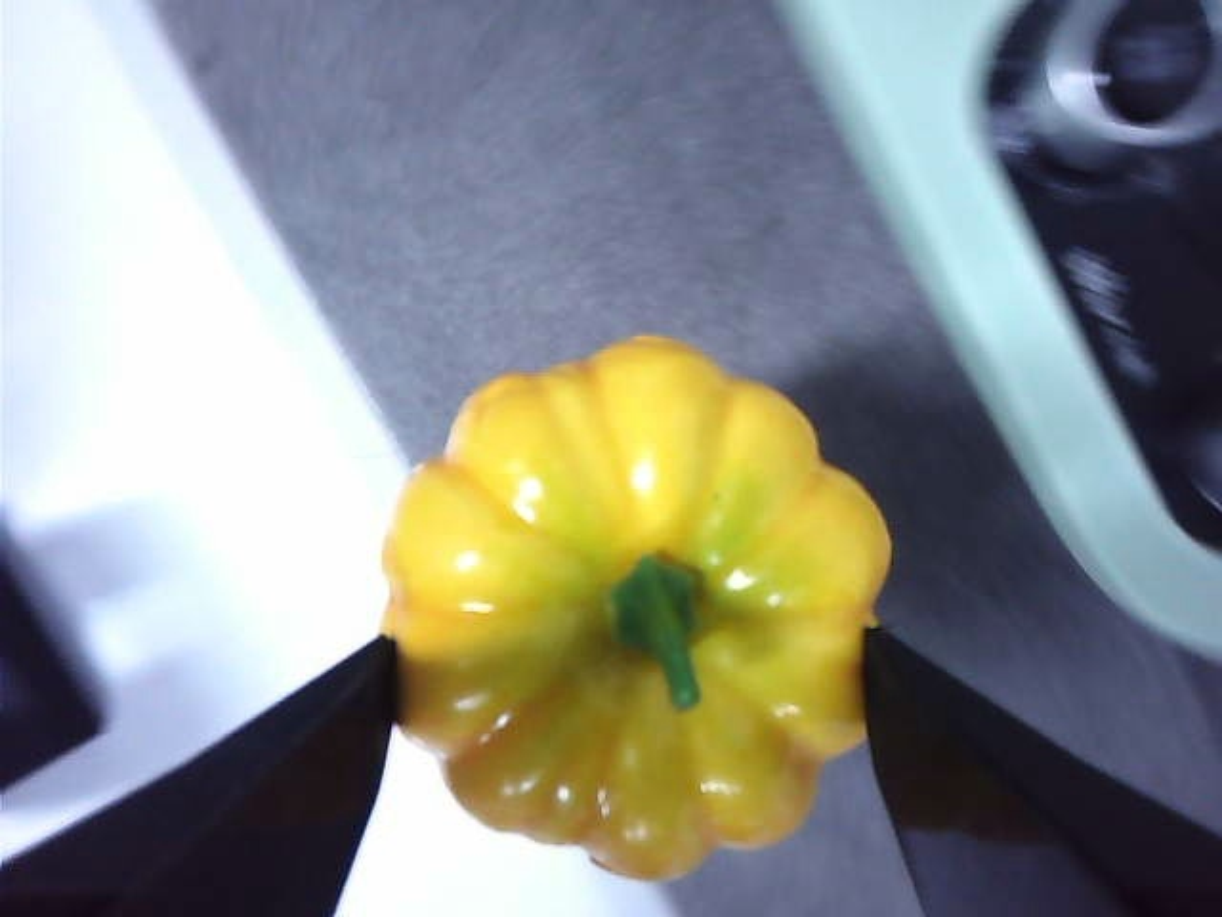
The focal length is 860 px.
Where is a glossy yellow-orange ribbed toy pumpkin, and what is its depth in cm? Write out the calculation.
Location: (640, 602)
Edges: (550, 841), (720, 370)
Size in pixels = √((720 − 550)² + (841 − 370)²) = 501 px
Physical size ≈ 6.6 cm
Distance from the camera = focal length × physical size / size in pixels = 860 × 6.6 / 501 = 11.3 cm
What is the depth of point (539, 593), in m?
0.111
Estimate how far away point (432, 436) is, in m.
0.253
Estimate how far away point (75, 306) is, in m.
0.260
